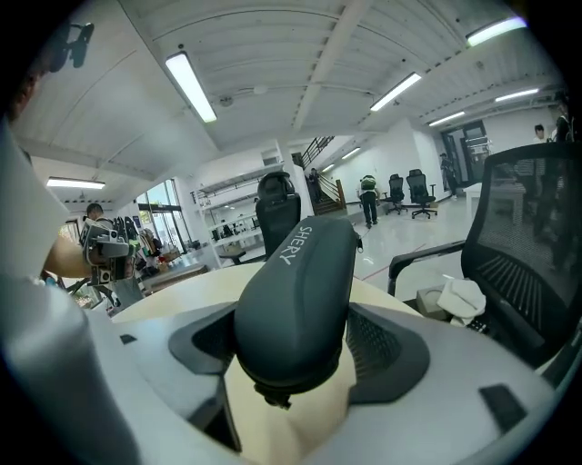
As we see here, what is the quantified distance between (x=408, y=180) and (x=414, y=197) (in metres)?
0.446

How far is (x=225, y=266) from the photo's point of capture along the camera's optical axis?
2656mm

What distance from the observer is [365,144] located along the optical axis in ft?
13.879

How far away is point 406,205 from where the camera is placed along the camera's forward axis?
3.664m

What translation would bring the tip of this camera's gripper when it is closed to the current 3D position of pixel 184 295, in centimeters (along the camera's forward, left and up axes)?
(31.1, 42.0, -17.5)

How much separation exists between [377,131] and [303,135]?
248.1 centimetres

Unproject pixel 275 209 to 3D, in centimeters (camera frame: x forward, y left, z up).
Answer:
(80.8, 11.5, 16.3)

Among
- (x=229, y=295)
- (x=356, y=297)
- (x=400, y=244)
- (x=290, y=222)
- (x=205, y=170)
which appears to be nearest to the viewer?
(x=356, y=297)

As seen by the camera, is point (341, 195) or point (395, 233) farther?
point (341, 195)

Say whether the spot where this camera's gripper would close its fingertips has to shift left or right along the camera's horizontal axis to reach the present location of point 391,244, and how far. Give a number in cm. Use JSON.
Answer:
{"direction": "right", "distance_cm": 152.0}

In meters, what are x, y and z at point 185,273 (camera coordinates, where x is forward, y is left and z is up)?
(2.722, 2.625, -0.901)

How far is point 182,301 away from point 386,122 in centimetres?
532.7

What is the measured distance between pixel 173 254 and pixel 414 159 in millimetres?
8529

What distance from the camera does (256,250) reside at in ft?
10.526

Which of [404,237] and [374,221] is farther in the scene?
[374,221]

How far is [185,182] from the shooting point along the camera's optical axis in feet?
20.923

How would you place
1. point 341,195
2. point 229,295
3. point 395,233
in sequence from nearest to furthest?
1. point 229,295
2. point 395,233
3. point 341,195

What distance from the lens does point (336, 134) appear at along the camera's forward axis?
10.477 ft

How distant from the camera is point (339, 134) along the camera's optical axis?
126.70 inches

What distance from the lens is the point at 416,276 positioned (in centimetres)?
112.8

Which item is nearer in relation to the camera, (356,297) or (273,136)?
(356,297)

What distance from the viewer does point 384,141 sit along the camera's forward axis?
11.440ft

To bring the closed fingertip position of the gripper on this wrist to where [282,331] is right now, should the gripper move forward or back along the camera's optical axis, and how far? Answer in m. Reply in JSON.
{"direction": "back", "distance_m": 0.030}

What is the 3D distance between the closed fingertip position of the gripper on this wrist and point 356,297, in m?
0.193

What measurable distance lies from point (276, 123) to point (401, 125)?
3605 millimetres

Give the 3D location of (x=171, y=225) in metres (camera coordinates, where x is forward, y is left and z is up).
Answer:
(5.173, 5.854, 0.510)

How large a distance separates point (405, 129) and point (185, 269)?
727.8cm
